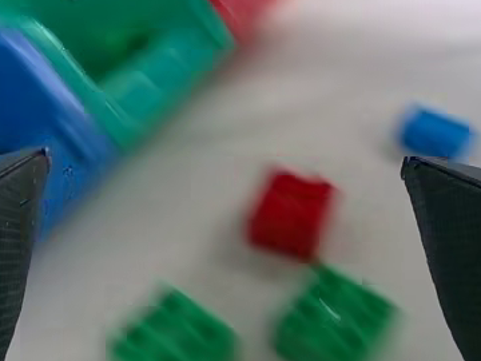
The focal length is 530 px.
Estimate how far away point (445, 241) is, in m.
0.087
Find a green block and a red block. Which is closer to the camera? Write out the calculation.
Green block: pixel (174, 349), depth ≈ 17.1 cm
Red block: pixel (293, 207), depth ≈ 22.3 cm
Compare the depths: 17.1 < 22.3
Closer: green block
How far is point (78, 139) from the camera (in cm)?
22.0
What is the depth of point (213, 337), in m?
0.175
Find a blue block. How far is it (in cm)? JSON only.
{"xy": [429, 134], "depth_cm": 27.1}
